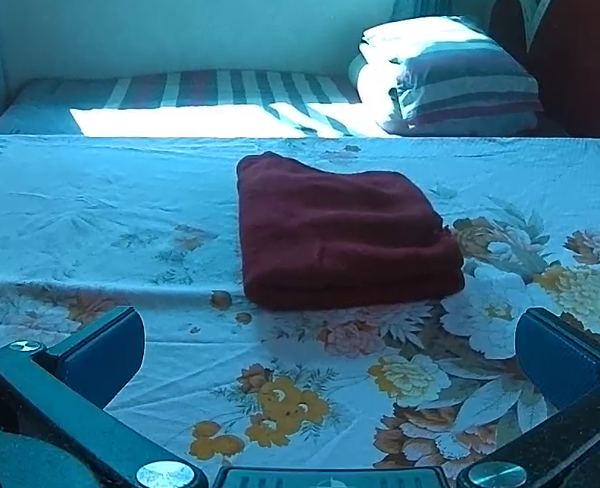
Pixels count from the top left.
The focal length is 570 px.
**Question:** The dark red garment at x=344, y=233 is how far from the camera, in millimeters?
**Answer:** The depth is 589 mm.

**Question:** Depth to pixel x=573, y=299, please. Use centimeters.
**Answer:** Depth: 57.5 cm.

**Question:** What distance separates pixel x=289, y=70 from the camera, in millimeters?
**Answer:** About 2288 mm.

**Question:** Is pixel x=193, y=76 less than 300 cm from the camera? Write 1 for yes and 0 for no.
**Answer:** 1

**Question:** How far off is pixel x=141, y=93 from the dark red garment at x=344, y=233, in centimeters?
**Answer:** Straight line: 161.2 cm.

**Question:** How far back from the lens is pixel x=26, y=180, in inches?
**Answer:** Approximately 29.2 in.

